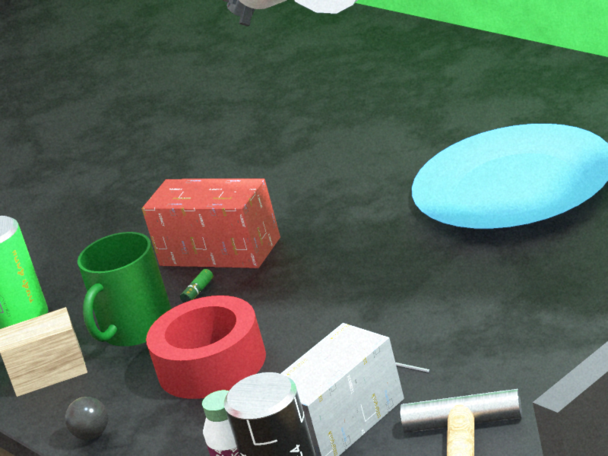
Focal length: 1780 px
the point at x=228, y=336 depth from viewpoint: 1.80 m.
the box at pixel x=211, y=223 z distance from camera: 1.99 m.
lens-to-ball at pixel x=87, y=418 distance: 1.76 m.
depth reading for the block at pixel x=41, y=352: 1.87 m.
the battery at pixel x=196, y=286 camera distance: 1.97 m.
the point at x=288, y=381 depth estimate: 1.57 m.
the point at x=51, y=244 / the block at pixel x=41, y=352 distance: 0.31 m.
